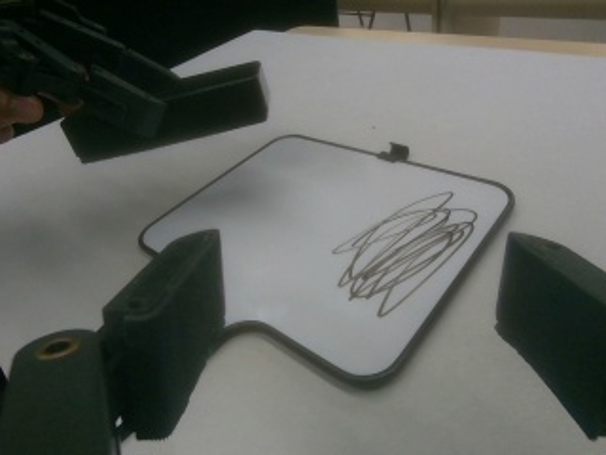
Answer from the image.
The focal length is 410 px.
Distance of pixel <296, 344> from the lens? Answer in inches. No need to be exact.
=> About 8 inches
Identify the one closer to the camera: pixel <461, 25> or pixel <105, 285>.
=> Pixel <105, 285>
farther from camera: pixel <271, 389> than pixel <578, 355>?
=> Yes
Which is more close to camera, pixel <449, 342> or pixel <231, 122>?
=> Pixel <449, 342>
